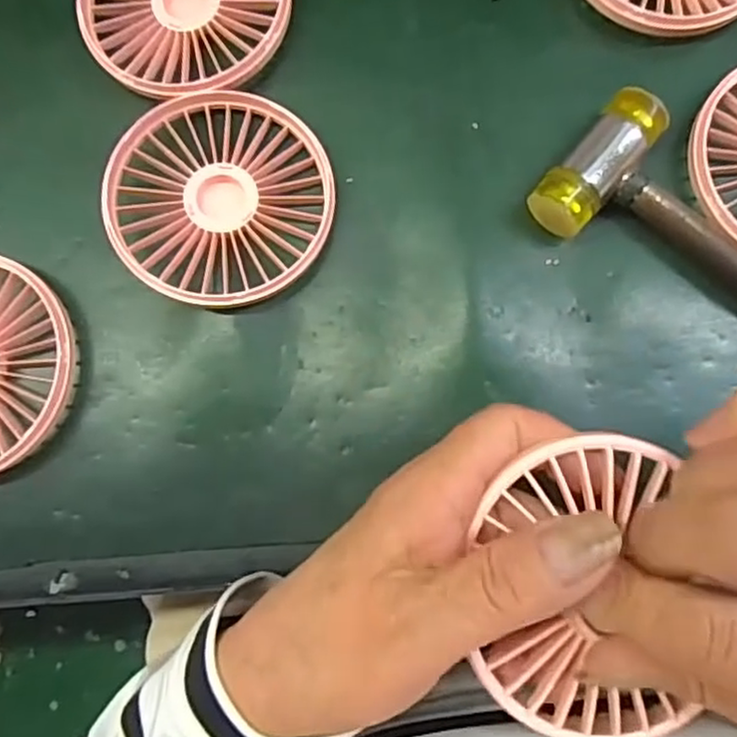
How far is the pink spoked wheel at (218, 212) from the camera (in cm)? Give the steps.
Endpoints: (100, 198), (336, 198)
Physical size ≈ 9.5 cm
Size in pixels = 336 - 100 = 236 px
Focal length ≈ 680 px
Depth = focal length × physical size / size in pixels = 680 × 9.5 / 236 = 27.4 cm
